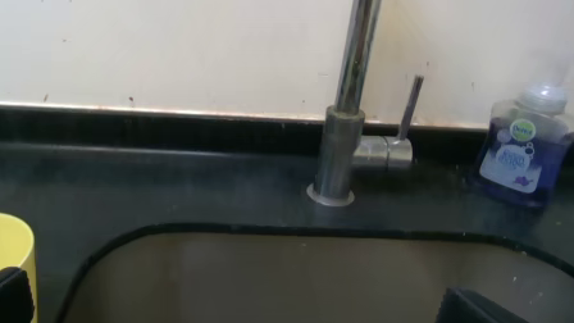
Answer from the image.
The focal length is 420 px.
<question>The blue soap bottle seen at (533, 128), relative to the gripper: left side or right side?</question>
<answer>right</answer>
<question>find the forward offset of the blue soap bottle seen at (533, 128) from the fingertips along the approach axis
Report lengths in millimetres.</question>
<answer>317 millimetres</answer>
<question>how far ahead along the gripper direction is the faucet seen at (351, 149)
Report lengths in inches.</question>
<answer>11.5 inches</answer>
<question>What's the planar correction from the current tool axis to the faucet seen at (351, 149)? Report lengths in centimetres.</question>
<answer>right: 10.8 centimetres; down: 11.3 centimetres</answer>
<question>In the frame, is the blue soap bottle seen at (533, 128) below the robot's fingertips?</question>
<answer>no</answer>
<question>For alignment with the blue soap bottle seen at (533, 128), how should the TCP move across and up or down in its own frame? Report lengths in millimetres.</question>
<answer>right: 296 millimetres; down: 101 millimetres</answer>
